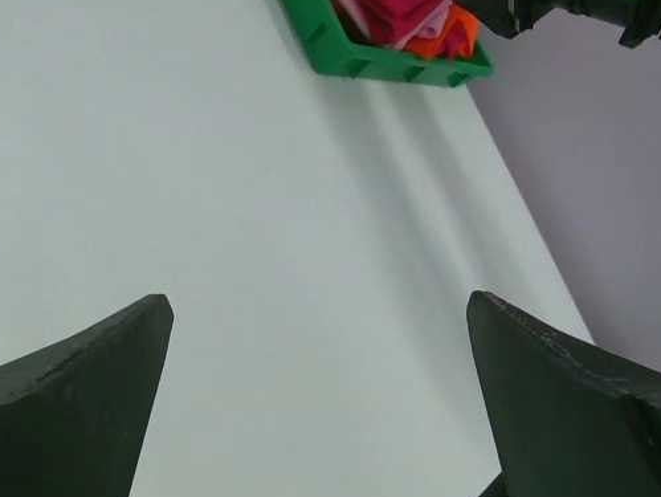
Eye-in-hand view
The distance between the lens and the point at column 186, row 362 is 35.6 cm.
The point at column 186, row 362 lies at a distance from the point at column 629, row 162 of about 71.4 cm.
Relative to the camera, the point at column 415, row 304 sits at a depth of 54.9 cm.
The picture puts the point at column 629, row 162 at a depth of 77.3 cm.
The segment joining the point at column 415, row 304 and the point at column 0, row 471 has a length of 49.6 cm.
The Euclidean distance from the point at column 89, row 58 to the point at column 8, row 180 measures 13.0 cm.
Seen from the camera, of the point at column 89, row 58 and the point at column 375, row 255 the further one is the point at column 375, row 255.
